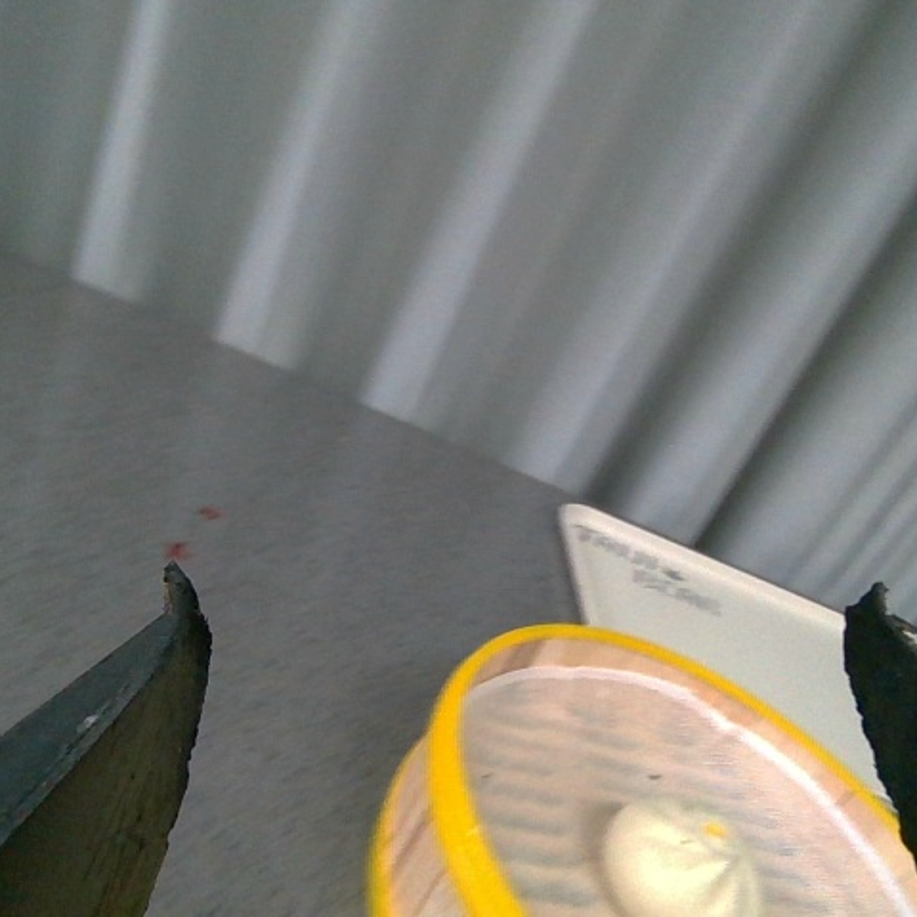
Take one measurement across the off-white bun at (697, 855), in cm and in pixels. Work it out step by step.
True span ≈ 5.1 cm
Edge pixels: (602, 855), (749, 855)
Span in the image = 749 - 602 = 147 px
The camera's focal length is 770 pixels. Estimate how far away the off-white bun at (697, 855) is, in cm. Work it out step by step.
Distance from the camera = focal length * true span / span in the image = 770 * 5.1 / 147 = 26.7 cm
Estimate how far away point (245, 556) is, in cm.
42.4
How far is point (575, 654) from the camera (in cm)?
35.8
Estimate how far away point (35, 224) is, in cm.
69.5
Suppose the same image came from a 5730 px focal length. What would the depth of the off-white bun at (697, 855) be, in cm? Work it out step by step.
Distance from the camera = focal length * true span / span in the image = 5730 * 5.1 / 147 = 198.8 cm
